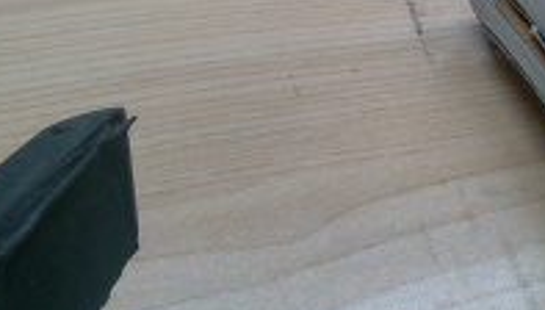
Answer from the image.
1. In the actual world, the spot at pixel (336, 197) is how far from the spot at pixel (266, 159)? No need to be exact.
Close to 2 cm.
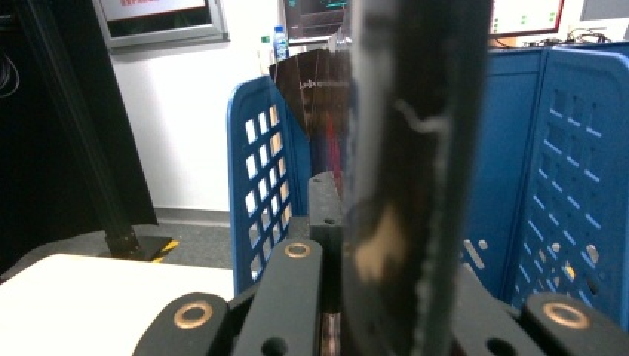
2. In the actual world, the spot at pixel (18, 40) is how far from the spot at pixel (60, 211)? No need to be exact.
Close to 68 cm.
